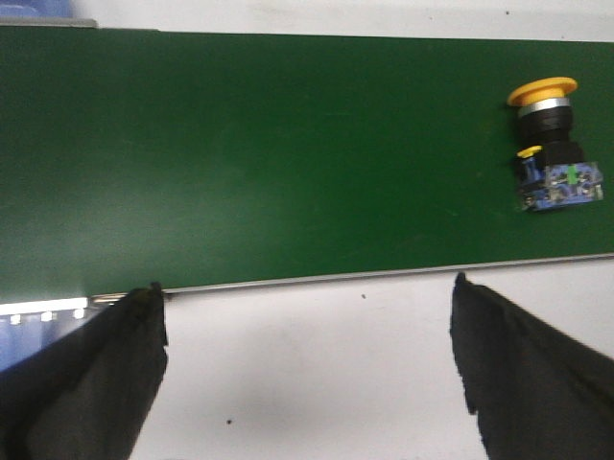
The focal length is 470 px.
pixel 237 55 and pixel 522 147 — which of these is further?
pixel 522 147

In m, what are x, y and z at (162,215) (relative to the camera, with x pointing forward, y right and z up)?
(0.251, -0.077, -0.003)

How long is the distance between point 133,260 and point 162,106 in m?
0.09

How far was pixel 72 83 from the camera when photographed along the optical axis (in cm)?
25.6

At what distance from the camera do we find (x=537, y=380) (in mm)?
78

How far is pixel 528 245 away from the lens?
0.29 meters

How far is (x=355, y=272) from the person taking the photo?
267mm

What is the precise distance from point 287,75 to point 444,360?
21.6 cm

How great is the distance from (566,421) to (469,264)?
21.9 centimetres

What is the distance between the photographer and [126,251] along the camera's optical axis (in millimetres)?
243

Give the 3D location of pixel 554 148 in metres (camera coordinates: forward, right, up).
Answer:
(0.291, 0.151, 0.037)

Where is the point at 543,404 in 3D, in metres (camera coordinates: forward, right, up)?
(0.077, 0.038, -0.032)

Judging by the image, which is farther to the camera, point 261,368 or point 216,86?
point 261,368

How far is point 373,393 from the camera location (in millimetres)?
311

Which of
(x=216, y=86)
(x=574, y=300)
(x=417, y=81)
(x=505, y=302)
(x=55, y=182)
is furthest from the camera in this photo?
(x=574, y=300)

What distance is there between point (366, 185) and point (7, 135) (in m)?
0.19

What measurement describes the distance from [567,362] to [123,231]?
219 mm

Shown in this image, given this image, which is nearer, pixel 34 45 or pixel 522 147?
pixel 34 45

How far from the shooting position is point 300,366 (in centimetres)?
30.8

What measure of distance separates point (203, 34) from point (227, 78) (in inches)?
1.19

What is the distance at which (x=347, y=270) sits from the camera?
0.27 meters

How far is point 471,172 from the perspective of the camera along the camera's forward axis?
29.6cm

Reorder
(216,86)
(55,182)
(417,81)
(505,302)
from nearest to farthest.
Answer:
(505,302)
(55,182)
(216,86)
(417,81)
